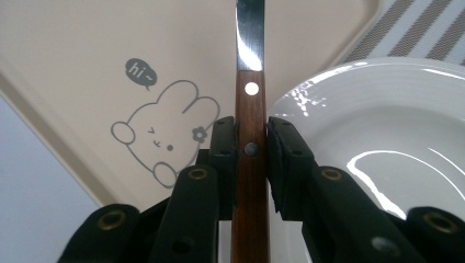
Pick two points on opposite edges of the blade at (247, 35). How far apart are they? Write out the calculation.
Real size ≈ 1.1 cm
Edges: (237, 35), (263, 35)
Apparent size = 263 - 237 = 26 px
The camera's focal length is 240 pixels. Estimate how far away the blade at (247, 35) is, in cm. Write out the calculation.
Depth = focal length * real size / apparent size = 240 * 1.1 / 26 = 10.2 cm
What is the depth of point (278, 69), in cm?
18.4
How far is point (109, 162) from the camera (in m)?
0.17
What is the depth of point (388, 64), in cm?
14.5
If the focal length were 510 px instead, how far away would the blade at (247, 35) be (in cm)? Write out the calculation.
Depth = focal length * real size / apparent size = 510 * 1.1 / 26 = 21.6 cm
